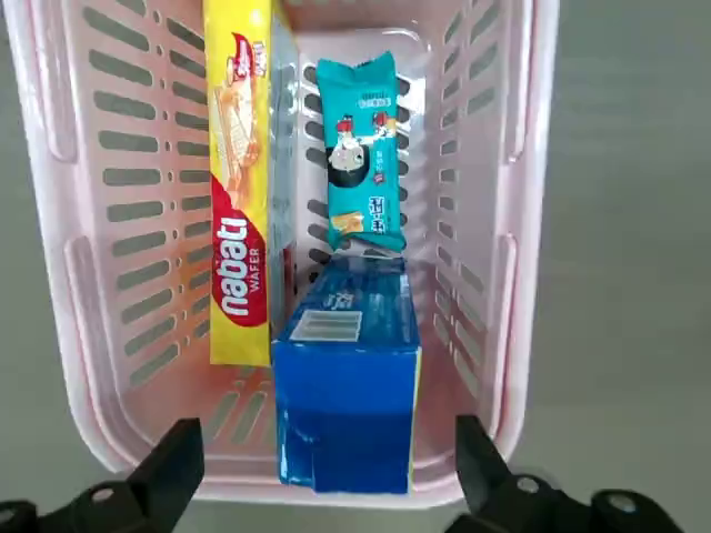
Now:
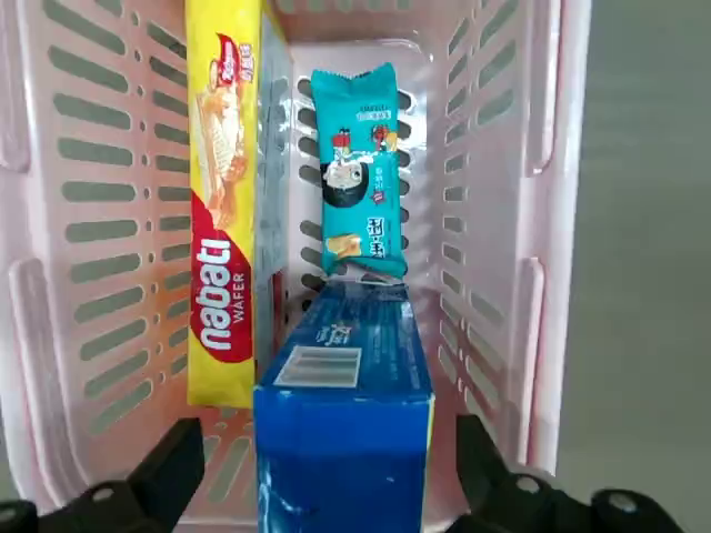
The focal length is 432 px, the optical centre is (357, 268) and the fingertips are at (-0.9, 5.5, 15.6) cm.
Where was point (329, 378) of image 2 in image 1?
[334, 334]
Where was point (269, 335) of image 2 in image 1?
[281, 303]
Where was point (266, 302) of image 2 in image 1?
[278, 274]
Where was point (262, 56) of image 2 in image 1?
[272, 50]
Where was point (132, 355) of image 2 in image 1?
[162, 321]
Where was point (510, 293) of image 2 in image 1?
[490, 265]
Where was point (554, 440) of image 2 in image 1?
[523, 399]
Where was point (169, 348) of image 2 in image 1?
[192, 314]
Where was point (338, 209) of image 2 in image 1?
[342, 189]
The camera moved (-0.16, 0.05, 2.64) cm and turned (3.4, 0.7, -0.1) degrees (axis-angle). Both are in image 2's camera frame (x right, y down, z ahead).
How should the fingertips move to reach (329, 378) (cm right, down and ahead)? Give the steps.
Same point in image 1: (334, 334)
Lens distortion: small
Corrected for the turn = (334, 334) rotated by (-3.4, -0.7, 0.1) degrees = (328, 361)
Disparity in y = 361 − 378 = -17 px
Pixels from centre = 361 − 268 = 93 px
Depth = (focal length × move down − pixels from centre × move ahead) ÷ disparity = (432 × 0.05 − 93 × 2.64) ÷ (-17) = (21.6 − 245.52) ÷ (-17) = -223.92 ÷ (-17) = 13.2 cm
Right of the camera = (x − centre x) × depth ÷ focal length = (329 − 357) × 13.2 ÷ 432 = -0.9 cm
Down from the camera = (y − centre y) × depth ÷ focal length = (378 − 268) × 13.2 ÷ 432 = 3.4 cm
Offset = (right, down, depth) − fingertips = (-0.9, 3.4, 13.2) − (-0.9, 5.5, 15.6) = (0.0, -2.1, -2.4) cm
Between the fingers? no
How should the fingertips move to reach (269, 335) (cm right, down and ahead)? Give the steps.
Same point in image 1: (281, 303)
Lens distortion: small
Corrected for the turn = (281, 303) rotated by (-3.4, -0.7, 0.1) degrees = (275, 329)
Disparity in x = 275 − 269 = 6 px, too small to triangulate
Depth ≈ 24.2 cm
Right of the camera = (x − centre x) × depth ÷ focal length = (269 − 357) × 24.2 ÷ 432 = -4.9 cm
Down from the camera = (y − centre y) × depth ÷ focal length = (335 − 268) × 24.2 ÷ 432 = 3.8 cm
Offset = (right, down, depth) − fingertips = (-4.9, 3.8, 24.2) − (-0.9, 5.5, 15.6) = (-4.0, -1.7, 8.6) cm
Between the fingers? no
